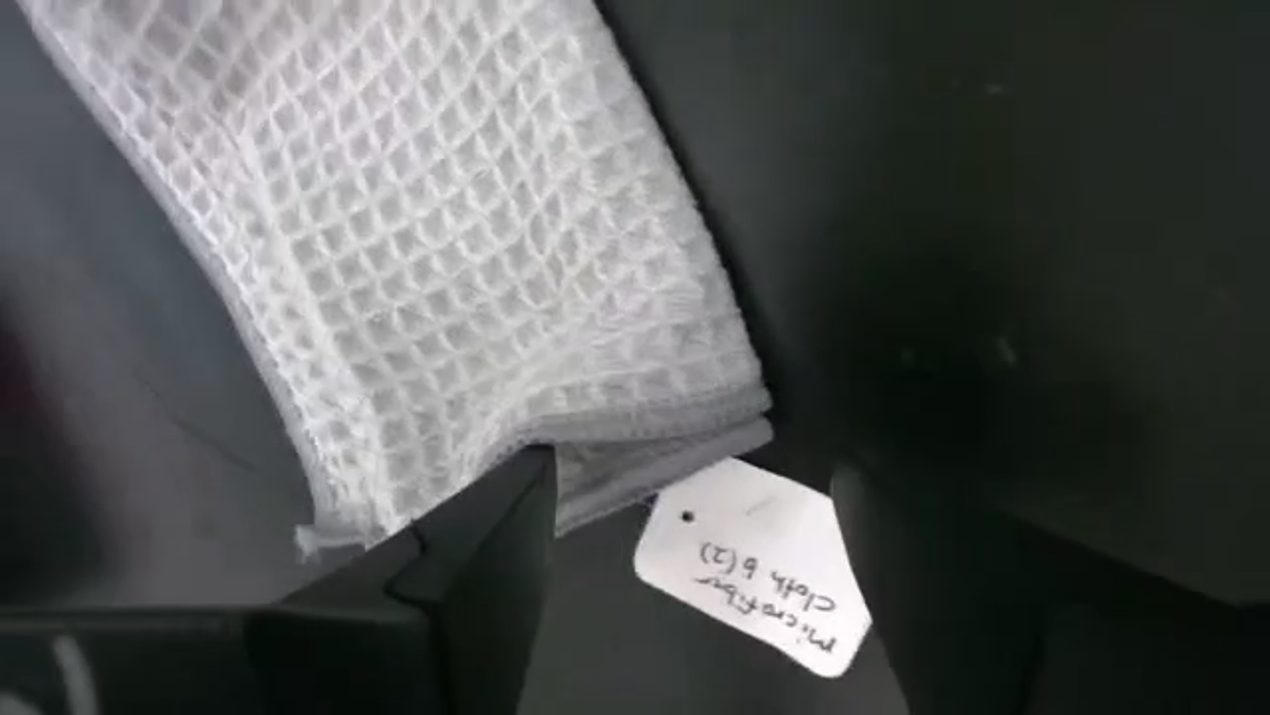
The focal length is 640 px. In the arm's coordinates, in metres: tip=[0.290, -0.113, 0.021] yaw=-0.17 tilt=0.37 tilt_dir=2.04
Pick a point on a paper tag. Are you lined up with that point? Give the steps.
Paper tag: at (755, 563)
Where the gripper would land: (712, 455)
Offset right in the image ≈ 0.007 m
Offset up in the image ≈ -0.025 m
Image right, in the arm's axes = (cos(yaw), sin(yaw)) = (cos(-0.17), sin(-0.17)) = (0.986, -0.169)
Image up, in the arm's axes = (-sin(yaw), cos(yaw)) = (0.169, 0.986)
Move = offset right × image right + offset up × image up = 0.007 × (0.986, -0.169) + (-0.025) × (0.169, 0.986) = (0.003, -0.026) m
Goal = tip + move = (0.290, -0.113) + (0.003, -0.026) = (0.293, -0.139) m
Distance to move = √(0.003² + (-0.026)²) = 0.026 m
Lined up (within 0.02 m)? 0.026 ≥ 0.02, so no
